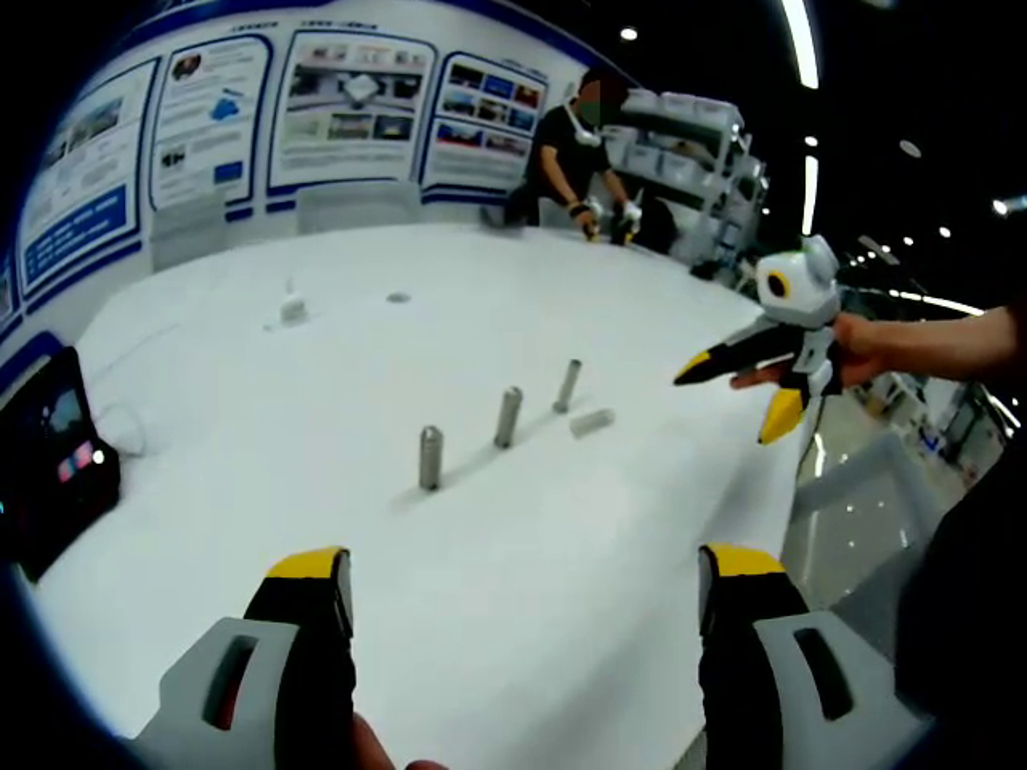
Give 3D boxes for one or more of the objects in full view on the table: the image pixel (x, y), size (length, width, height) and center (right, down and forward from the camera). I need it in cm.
silver metal cylinder: [430, 437]; [1.5, 0.9, 5.6]; [-5.7, 5.3, 22.3] cm

